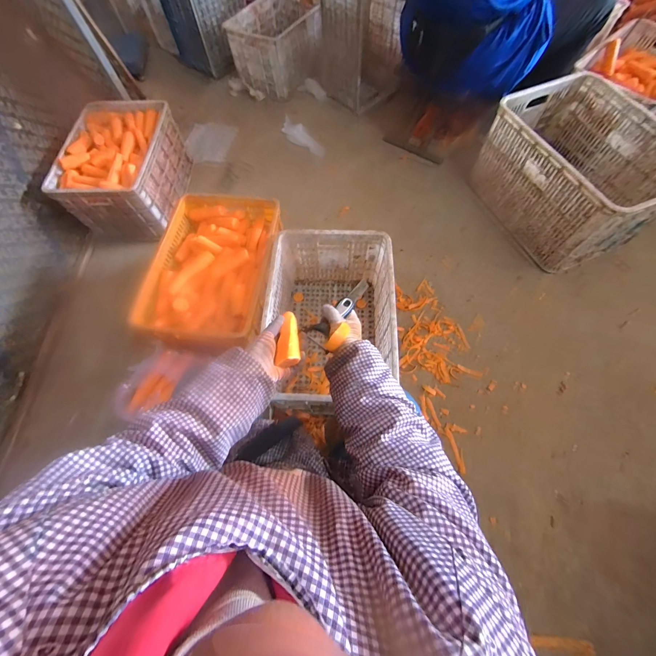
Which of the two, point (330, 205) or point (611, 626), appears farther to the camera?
point (330, 205)

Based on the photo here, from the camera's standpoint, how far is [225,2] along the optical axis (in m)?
1.35

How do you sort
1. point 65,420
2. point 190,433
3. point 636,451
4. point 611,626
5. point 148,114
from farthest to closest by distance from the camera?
point 148,114, point 65,420, point 636,451, point 611,626, point 190,433

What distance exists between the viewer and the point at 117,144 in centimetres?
106.8

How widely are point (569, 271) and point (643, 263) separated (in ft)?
0.79

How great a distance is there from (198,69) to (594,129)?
189.3 cm

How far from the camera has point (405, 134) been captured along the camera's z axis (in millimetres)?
1304

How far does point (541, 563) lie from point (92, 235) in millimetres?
1831

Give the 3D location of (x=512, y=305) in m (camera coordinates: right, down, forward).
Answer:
(0.666, -0.081, 1.044)

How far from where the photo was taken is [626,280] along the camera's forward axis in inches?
39.77

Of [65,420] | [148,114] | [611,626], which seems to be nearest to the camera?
[611,626]

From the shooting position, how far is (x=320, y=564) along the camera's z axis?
19.2cm

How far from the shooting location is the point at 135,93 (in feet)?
4.69

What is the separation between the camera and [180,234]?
3.086 feet

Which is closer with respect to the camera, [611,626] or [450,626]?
[450,626]

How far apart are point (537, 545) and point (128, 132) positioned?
1854mm

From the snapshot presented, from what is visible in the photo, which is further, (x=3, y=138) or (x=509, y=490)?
(x=3, y=138)

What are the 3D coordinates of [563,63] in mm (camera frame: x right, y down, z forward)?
(812, -910, 995)

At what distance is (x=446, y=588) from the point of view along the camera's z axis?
0.19 metres

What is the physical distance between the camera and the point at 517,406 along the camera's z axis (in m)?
0.89

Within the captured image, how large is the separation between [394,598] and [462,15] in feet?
4.63

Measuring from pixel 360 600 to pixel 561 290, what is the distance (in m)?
1.21

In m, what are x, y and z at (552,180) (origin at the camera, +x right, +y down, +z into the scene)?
(0.698, -0.459, 0.898)
